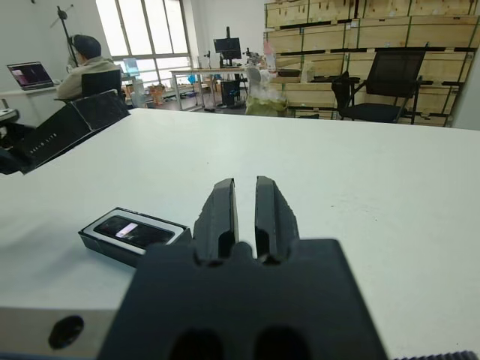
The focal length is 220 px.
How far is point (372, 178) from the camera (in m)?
0.332
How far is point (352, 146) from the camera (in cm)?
45.1
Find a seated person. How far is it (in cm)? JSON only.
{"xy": [87, 64], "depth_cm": 183.0}
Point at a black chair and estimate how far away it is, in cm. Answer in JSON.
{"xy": [383, 87], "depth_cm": 193.1}
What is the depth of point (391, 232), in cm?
22.8
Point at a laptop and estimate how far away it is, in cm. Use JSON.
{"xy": [30, 74], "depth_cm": 193.9}
